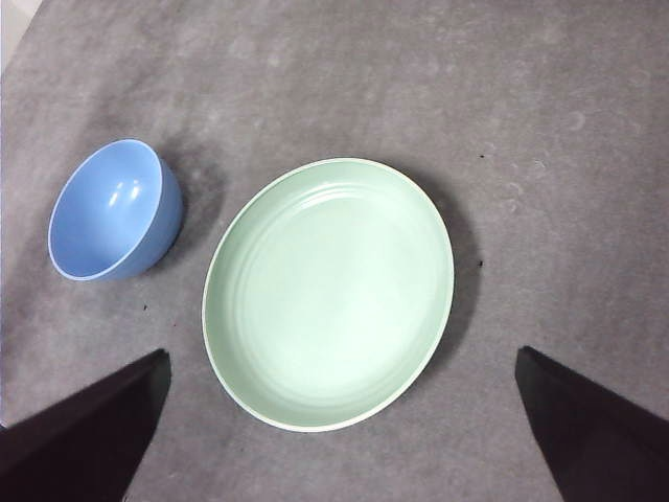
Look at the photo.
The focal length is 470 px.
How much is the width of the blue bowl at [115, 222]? Around 5.1 in, I'd say.
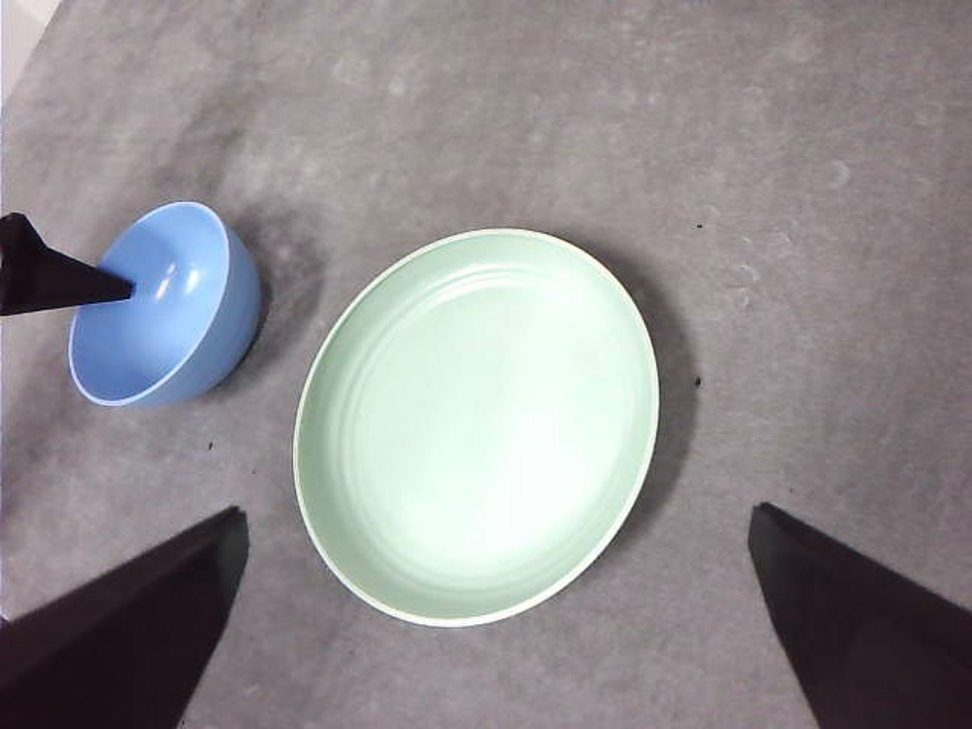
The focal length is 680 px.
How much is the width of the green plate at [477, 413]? Around 7.7 in, I'd say.
